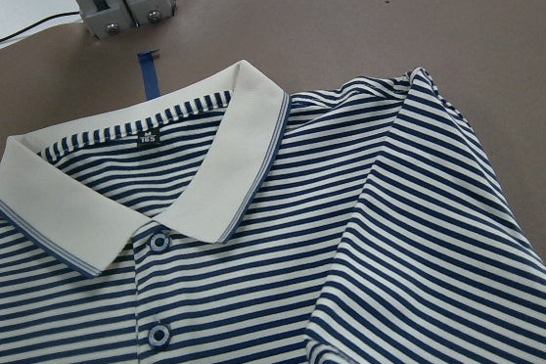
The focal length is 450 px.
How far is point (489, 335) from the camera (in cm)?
20.1
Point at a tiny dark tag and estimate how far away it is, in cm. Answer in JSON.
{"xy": [148, 138], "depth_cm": 28.8}
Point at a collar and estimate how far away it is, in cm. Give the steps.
Position in the image: (78, 224)
Endpoints: (13, 224), (281, 135)
Size in pixels = √((281 − 13)² + (224 − 135)²) = 282 px
Real size ≈ 16.6 cm
Depth = focal length × real size ÷ size in pixels = 450 × 16.6 ÷ 282 = 26.5 cm
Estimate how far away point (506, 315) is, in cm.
20.4
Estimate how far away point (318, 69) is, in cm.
31.7
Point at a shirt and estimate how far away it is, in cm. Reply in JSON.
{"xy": [228, 229], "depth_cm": 24.6}
